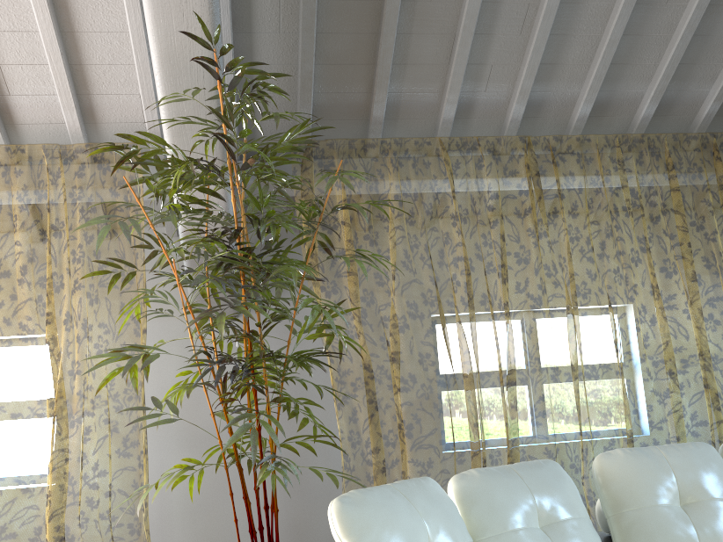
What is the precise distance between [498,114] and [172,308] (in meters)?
2.43

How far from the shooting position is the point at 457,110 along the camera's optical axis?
4697mm

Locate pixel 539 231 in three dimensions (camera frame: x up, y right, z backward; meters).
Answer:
(0.53, 2.37, -10.33)

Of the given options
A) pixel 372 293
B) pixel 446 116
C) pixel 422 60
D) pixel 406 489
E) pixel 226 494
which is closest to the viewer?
pixel 406 489

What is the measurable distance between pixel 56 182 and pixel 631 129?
28.8ft

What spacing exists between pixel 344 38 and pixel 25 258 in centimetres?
896

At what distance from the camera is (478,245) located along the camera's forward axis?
10523 millimetres

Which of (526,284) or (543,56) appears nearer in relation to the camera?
(543,56)

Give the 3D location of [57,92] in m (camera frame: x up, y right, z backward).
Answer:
(0.95, -1.61, -4.18)

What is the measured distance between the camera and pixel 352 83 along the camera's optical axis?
4439 millimetres

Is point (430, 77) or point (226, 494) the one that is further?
point (226, 494)

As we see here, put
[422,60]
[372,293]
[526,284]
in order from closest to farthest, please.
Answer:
[422,60] → [526,284] → [372,293]

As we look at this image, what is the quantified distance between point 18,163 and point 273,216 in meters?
9.89

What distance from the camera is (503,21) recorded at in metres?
4.21

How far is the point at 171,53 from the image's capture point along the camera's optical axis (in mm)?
3452

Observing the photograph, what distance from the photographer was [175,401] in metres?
3.30

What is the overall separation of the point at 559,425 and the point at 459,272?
7.39 feet

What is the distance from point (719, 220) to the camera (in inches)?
391

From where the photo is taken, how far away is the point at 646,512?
8.04 ft

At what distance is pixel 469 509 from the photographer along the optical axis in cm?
232

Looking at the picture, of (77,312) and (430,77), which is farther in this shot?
(77,312)

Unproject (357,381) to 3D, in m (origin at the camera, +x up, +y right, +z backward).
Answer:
(-1.47, -0.05, -10.35)

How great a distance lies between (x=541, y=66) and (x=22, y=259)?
925 centimetres
